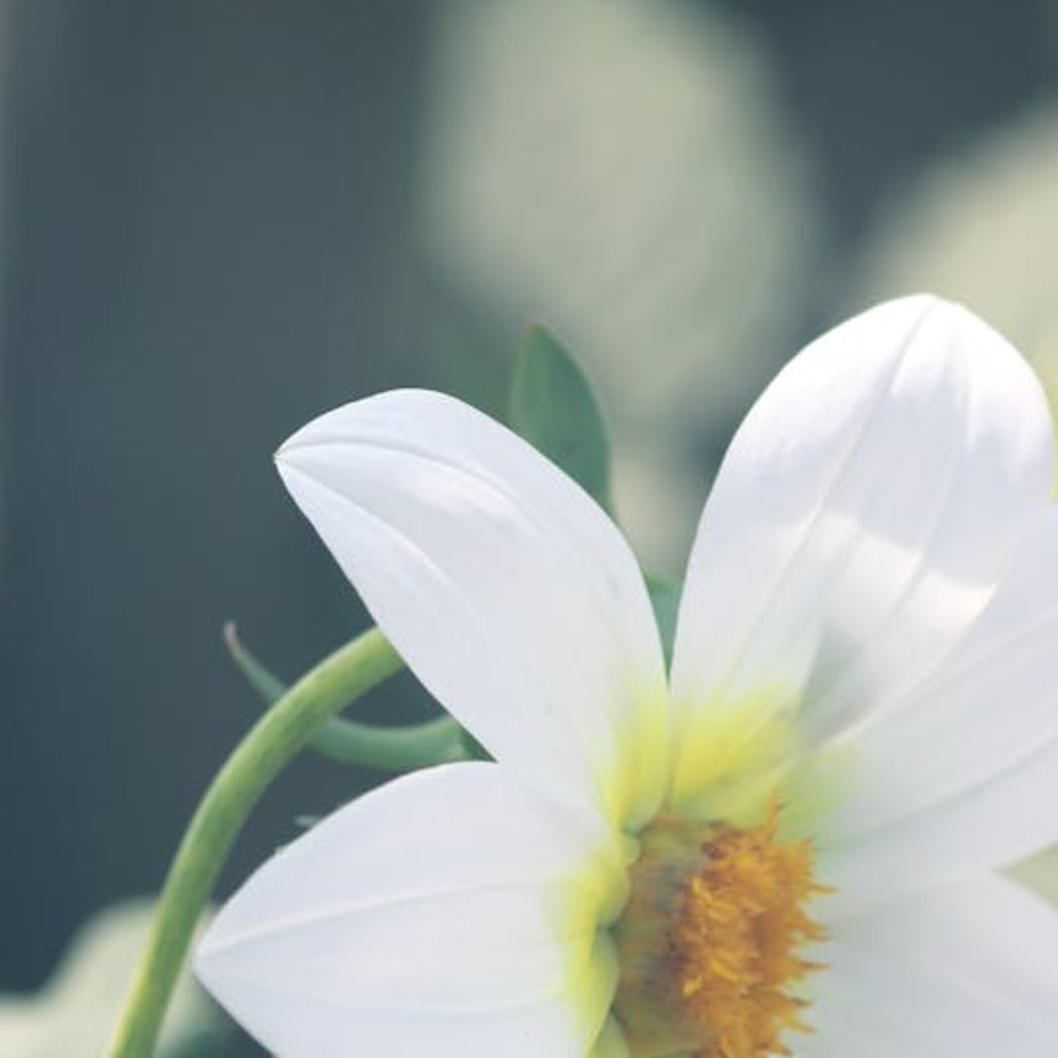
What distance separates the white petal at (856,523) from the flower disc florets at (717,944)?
It comes to 2.7 cm.

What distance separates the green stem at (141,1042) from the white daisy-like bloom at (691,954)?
It comes to 3.4 cm.

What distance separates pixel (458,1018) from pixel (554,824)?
It comes to 1.4 cm.

